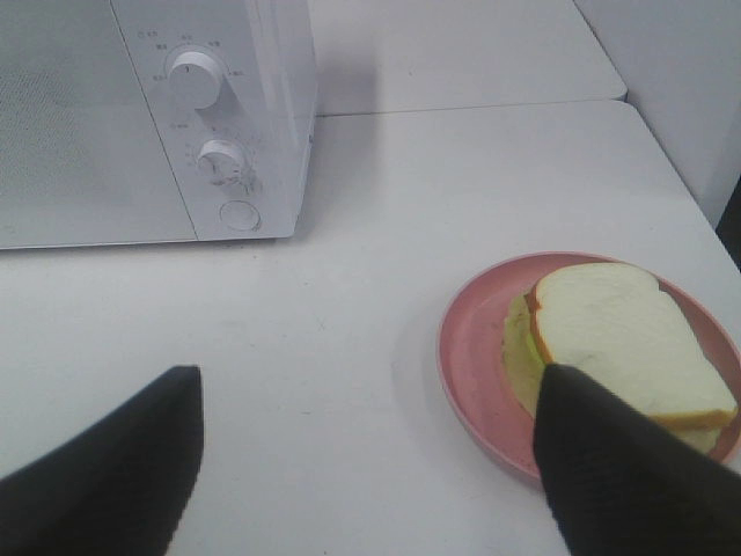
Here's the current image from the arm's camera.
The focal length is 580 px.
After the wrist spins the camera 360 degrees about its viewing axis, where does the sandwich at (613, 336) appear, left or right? Right.
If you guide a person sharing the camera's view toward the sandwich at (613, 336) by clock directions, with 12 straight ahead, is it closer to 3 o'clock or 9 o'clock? 3 o'clock.
